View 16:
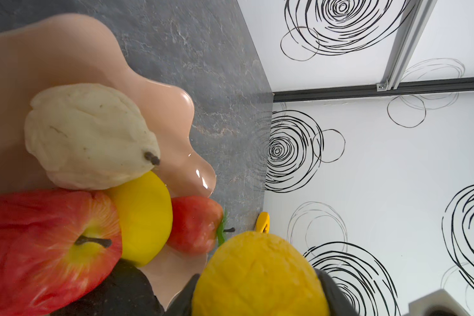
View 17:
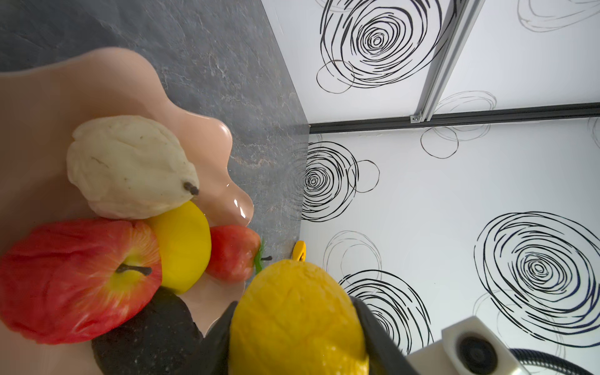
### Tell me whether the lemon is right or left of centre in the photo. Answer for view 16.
Left.

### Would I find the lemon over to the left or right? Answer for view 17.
Left.

